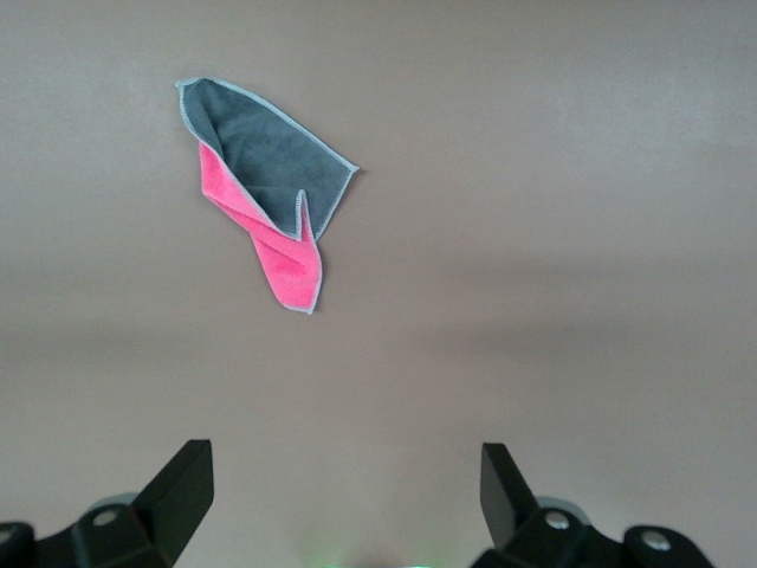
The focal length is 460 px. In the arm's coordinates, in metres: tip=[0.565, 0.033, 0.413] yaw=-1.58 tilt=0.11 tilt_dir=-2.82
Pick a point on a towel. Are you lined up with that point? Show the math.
Towel: at (269, 174)
Where the gripper would land: (356, 260)
Offset right in the picture ≈ -0.101 m
Offset up in the picture ≈ 0.104 m
Picture right, in the arm's axes = (cos(yaw), sin(yaw)) = (cos(-1.58), sin(-1.58)) = (-0.009, -1.000)
Picture up, in the arm's axes = (-sin(yaw), cos(yaw)) = (1.000, -0.009)
Move = offset right × picture right + offset up × picture up = -0.101 × (-0.009, -1.000) + 0.104 × (1.000, -0.009) = (0.105, 0.100) m
Target = tip + move = (0.565, 0.033) + (0.105, 0.100) = (0.670, 0.133) m
Length of the move = √(0.105² + 0.100²) = 0.145 m
Lined up (within 0.02 m)? 0.145 ≥ 0.02, so no
